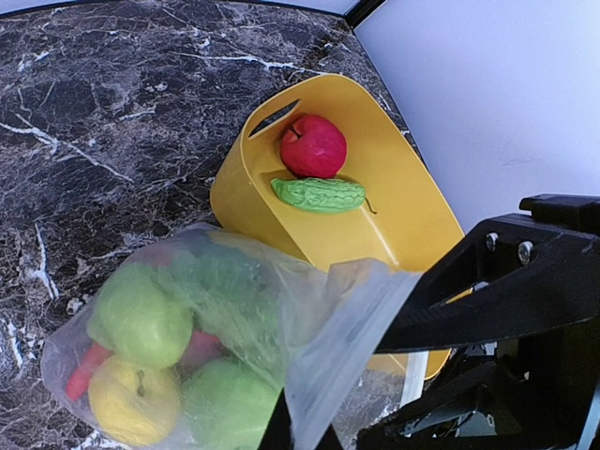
Prompt: How much distance separates the camera from point (38, 253)? Tell me briefly.
Response: Approximately 226 mm.

Prompt: Looking at this photo, is point (389, 71) or the pale zipper seen at (343, 351) farther from where the picture was taken? Tell me briefly.
Response: Probably point (389, 71).

Prompt: What's the range from the camera to point (387, 162)? Tell me briefly.
Response: Close to 385 mm.

Prompt: I'd like the distance from the camera to point (449, 85). Tell me briefly.
Response: Roughly 560 mm from the viewpoint.

Prompt: What's farther from the viewpoint: point (90, 21) or point (438, 165)? Answer in a sentence.
Response: Point (438, 165) sits farther back.

Prompt: Estimate the distance between the camera and point (87, 44). Tell me briefly.
Response: Roughly 290 mm.

Prompt: Can you measure the pale zipper seen at (343, 351) to point (449, 85)? Tell me briefly.
Response: Best guess: 651 mm.

